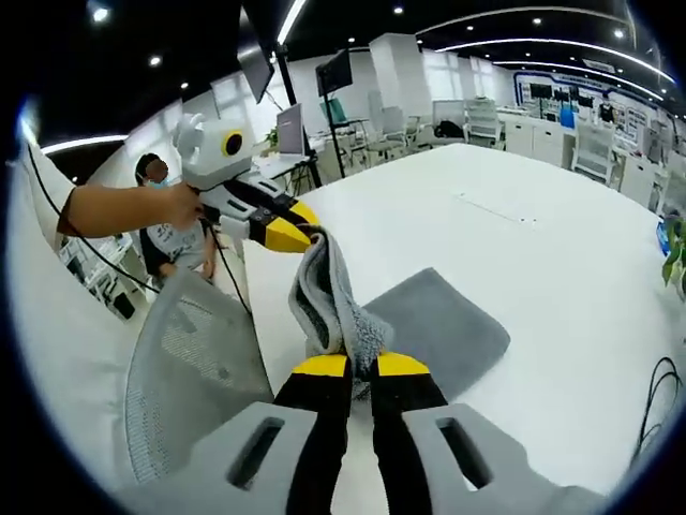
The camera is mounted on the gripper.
Query: Please report the distance between the lens and the spot at pixel (396, 63).
Result: 3.18 m
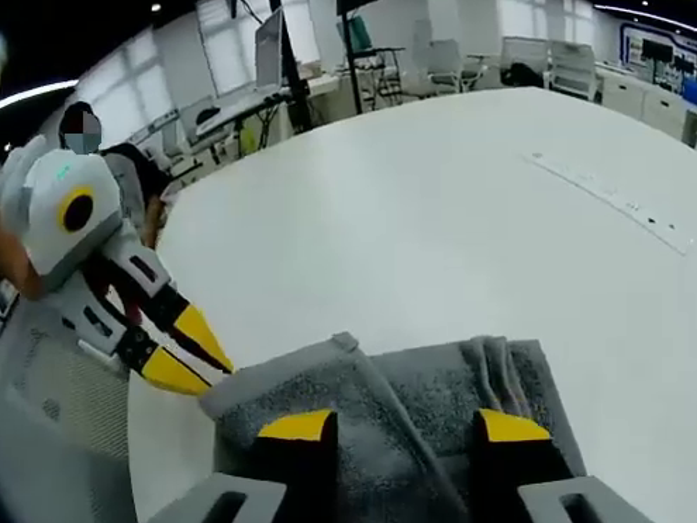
Query: Please report the distance between the lens and the spot at pixel (345, 290).
Result: 0.25 m
